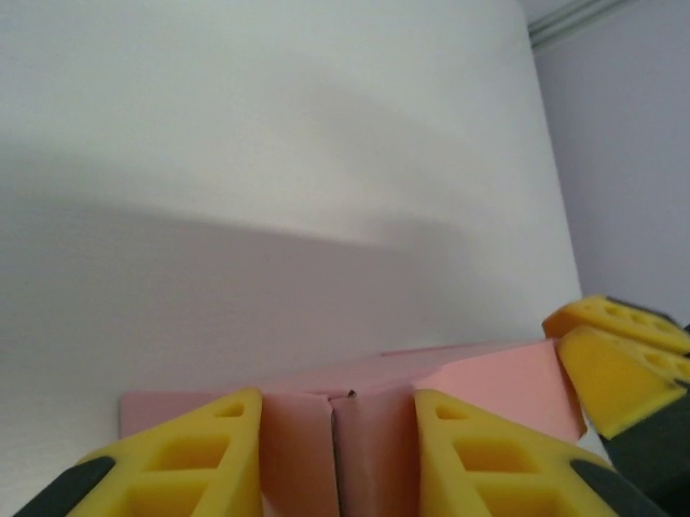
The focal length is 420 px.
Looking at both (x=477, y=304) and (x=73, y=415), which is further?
(x=477, y=304)

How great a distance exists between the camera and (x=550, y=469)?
0.062 m

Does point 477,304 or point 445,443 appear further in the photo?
point 477,304

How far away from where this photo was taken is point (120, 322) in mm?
145

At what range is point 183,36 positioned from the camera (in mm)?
186

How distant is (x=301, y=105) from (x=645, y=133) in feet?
2.092

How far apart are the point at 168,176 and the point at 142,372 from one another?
0.076 meters

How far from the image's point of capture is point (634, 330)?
0.173 metres

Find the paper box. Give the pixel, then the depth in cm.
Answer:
(496, 388), 12.4 cm

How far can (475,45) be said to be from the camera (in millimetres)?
462

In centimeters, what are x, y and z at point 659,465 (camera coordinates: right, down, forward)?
(12.6, 8.2, 16.7)

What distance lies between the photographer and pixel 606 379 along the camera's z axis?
0.530 ft

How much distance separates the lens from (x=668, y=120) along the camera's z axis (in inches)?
24.31

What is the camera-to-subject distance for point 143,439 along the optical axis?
0.069 m

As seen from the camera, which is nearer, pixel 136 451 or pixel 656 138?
pixel 136 451

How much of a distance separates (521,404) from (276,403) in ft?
0.297

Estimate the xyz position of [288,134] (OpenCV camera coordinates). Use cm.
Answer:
(-2.8, -6.6, 22.4)

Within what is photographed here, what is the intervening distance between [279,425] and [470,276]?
290 millimetres
